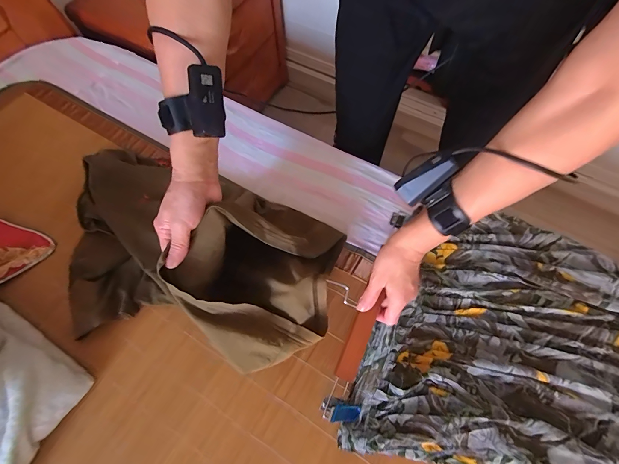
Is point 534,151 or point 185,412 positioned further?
point 185,412

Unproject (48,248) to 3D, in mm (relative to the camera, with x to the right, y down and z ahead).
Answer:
(-497, 32, 597)

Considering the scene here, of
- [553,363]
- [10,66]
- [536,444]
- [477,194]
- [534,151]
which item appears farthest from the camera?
[10,66]

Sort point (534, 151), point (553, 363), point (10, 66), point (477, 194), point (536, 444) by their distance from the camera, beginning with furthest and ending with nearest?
point (10, 66), point (553, 363), point (536, 444), point (477, 194), point (534, 151)

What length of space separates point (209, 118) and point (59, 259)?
49.7 cm

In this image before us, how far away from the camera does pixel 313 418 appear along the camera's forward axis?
0.473 meters

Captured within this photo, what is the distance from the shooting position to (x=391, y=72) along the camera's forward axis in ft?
1.986

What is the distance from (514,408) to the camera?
482 mm

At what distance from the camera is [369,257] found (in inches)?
22.95

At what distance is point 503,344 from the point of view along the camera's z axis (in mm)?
499

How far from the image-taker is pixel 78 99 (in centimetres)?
77.0

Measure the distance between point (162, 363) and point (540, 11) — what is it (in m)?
0.774

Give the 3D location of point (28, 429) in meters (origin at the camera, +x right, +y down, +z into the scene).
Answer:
(-0.378, 0.265, 0.420)

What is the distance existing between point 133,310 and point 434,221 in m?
0.498

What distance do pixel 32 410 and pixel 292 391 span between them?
1.172 ft

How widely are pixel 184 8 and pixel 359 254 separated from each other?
43.6cm

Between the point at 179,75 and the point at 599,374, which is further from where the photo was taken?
the point at 599,374

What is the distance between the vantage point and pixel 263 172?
691 mm

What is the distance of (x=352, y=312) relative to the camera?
1.776ft

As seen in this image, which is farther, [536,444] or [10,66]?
[10,66]

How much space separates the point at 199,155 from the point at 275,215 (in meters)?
0.201

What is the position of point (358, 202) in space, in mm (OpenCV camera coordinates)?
(98, -59, 642)

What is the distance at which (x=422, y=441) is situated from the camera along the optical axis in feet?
1.447
